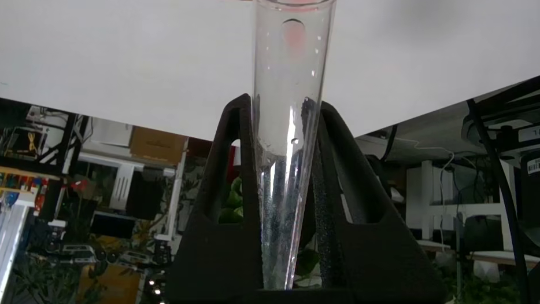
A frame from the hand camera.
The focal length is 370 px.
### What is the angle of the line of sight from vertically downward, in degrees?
78

